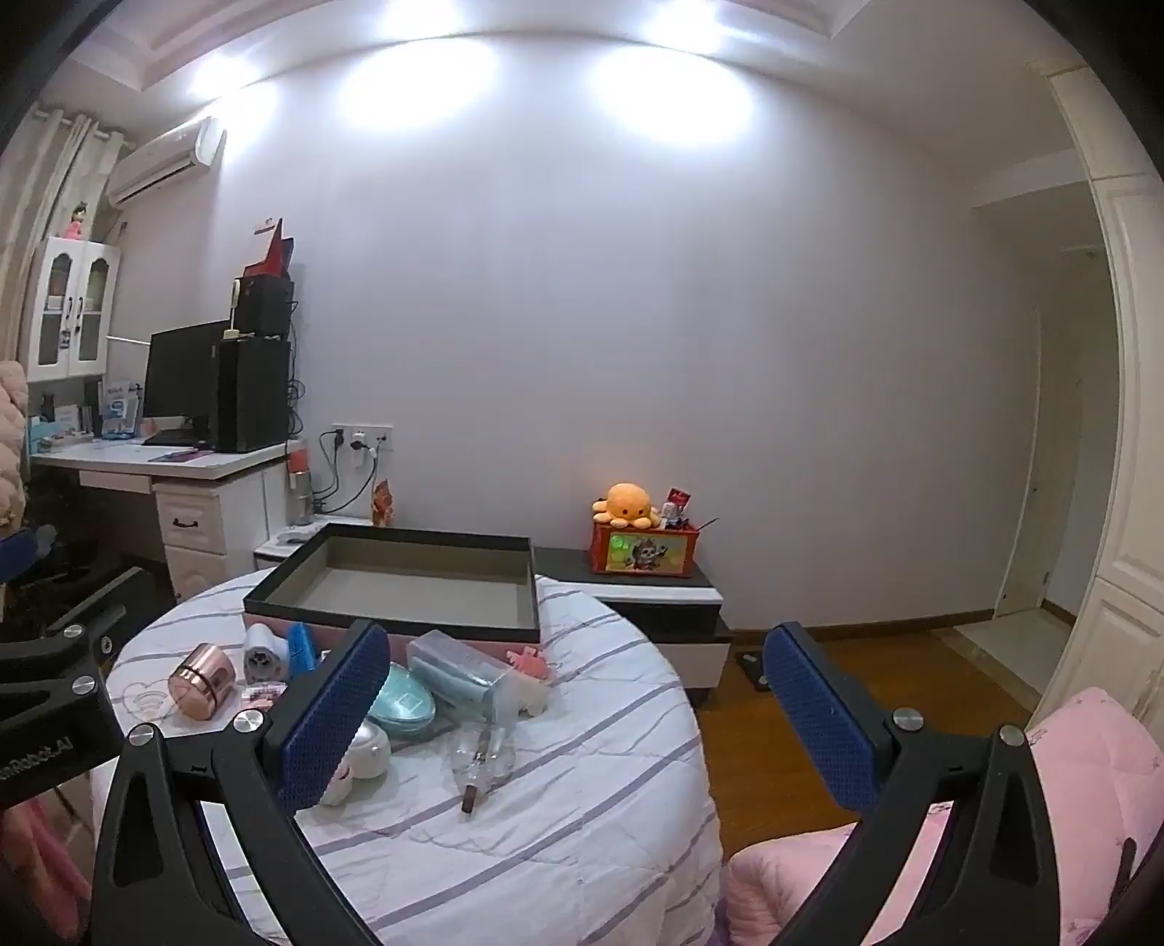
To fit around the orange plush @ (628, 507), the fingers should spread 0.2 m.
